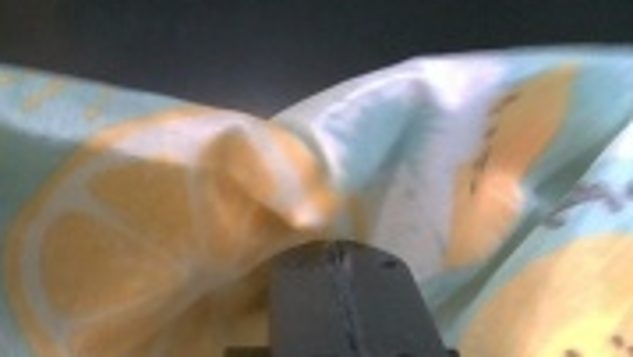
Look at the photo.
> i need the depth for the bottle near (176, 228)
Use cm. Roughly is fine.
I can't tell, because I don't see any bottle.
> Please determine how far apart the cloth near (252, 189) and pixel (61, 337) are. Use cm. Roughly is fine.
3 cm.
